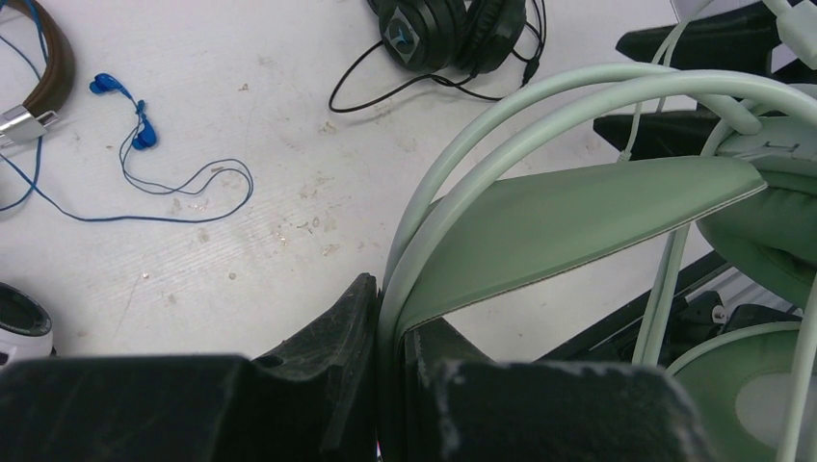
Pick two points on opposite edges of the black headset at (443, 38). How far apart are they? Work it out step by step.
Real size ≈ 14.7 cm
Endpoints: (382, 38), (518, 38)
Size in pixels = 518 - 382 = 136 px
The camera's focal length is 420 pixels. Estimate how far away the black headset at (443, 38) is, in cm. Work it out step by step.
Depth = focal length * real size / size in pixels = 420 * 14.7 / 136 = 45.4 cm
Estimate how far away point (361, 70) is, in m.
0.481
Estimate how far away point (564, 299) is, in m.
0.535
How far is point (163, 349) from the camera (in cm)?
39.5
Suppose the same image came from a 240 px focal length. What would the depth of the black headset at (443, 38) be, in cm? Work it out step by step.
Depth = focal length * real size / size in pixels = 240 * 14.7 / 136 = 25.9 cm
